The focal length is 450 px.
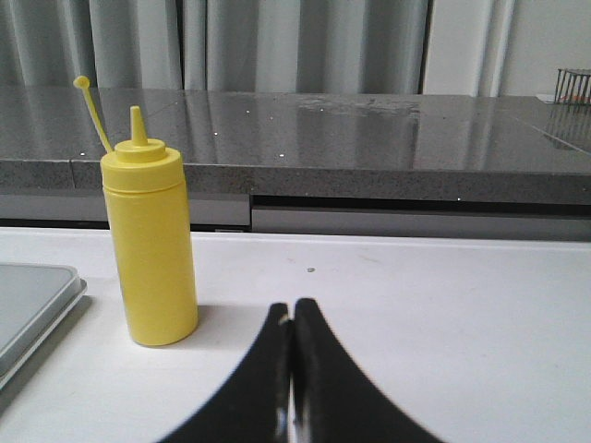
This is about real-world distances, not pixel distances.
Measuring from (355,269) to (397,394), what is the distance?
7.39 inches

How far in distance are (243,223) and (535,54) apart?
867 mm

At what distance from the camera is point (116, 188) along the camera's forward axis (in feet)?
1.110

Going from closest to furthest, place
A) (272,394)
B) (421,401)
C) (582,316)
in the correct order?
1. (272,394)
2. (421,401)
3. (582,316)

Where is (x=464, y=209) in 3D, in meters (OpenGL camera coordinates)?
(0.225, 0.002, -0.600)

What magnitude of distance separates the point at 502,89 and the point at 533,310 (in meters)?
0.801

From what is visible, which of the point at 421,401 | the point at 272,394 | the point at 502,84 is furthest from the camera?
the point at 502,84

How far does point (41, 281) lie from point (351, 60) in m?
0.908

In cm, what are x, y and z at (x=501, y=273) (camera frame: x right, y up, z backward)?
(23.5, -7.1, -51.4)

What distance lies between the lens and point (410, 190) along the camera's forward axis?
0.567 meters

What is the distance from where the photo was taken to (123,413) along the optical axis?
13.03 inches

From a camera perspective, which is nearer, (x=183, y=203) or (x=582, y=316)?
(x=183, y=203)

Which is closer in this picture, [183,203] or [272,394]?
[272,394]

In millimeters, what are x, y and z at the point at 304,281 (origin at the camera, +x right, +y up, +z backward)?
(13, -77, -499)

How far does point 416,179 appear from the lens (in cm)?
56.1

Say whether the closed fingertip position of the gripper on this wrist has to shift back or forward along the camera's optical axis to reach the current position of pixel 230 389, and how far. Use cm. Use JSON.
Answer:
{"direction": "back", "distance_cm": 4.2}

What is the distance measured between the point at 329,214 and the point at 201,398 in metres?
0.313

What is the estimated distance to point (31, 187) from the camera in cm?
59.4

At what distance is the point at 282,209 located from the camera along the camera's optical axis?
0.603 meters

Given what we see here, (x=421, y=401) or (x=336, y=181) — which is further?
(x=336, y=181)

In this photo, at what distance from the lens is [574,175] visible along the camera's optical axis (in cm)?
55.0

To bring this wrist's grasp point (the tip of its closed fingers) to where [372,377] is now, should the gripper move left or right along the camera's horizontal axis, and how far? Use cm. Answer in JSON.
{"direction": "right", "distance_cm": 6.1}

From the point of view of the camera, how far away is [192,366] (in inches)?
14.77

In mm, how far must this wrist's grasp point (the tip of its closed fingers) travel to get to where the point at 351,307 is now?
348

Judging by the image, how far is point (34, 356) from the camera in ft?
1.236

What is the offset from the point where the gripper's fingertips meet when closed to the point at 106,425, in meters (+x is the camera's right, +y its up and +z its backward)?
(-0.133, -0.118, -0.204)

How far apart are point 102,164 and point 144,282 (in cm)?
9.9
